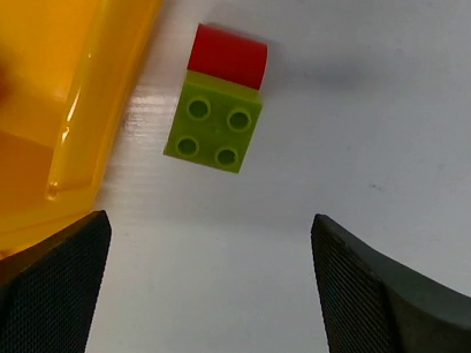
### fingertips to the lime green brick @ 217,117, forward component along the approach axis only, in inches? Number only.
1.7

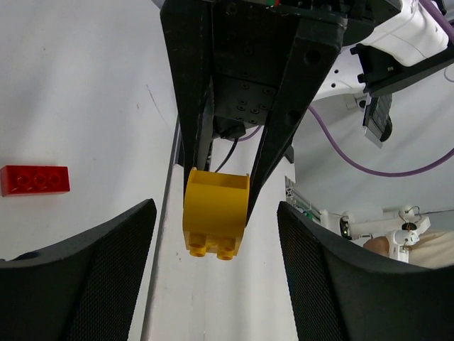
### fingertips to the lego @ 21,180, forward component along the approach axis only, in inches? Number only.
3.9

